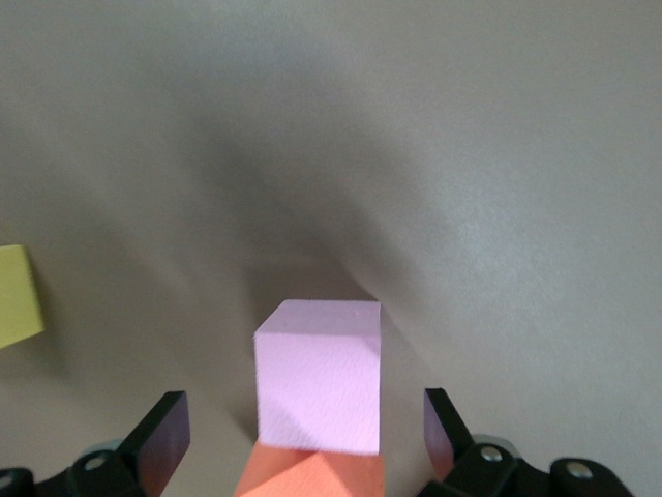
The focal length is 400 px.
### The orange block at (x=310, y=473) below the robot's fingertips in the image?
yes

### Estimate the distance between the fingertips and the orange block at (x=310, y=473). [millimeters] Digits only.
61

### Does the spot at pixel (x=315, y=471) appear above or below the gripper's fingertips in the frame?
below

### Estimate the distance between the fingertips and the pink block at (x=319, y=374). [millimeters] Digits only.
23

